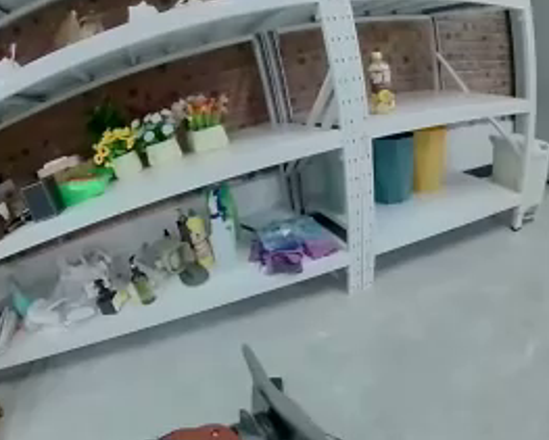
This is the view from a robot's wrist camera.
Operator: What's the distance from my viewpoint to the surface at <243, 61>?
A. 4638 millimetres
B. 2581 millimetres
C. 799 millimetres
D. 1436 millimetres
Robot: D. 1436 millimetres
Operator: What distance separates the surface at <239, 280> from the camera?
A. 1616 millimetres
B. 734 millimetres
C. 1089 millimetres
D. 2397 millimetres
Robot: C. 1089 millimetres
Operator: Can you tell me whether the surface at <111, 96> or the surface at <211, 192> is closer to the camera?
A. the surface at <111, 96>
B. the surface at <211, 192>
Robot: B. the surface at <211, 192>
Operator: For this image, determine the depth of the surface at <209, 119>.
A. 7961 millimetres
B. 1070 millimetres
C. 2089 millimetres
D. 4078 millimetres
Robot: B. 1070 millimetres
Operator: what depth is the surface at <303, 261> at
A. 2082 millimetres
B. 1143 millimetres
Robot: B. 1143 millimetres
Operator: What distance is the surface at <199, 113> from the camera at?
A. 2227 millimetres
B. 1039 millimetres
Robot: B. 1039 millimetres
